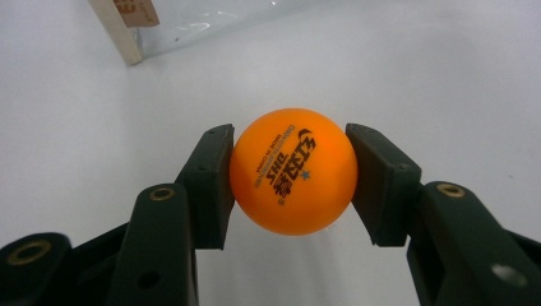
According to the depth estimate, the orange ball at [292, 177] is 84mm from the camera.
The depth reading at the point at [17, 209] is 162mm.
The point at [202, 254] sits 152mm from the camera.
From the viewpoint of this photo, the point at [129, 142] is 167mm away.
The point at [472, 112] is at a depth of 159mm.
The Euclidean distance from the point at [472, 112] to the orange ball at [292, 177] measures 137mm.
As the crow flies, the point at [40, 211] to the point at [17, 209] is 14mm.
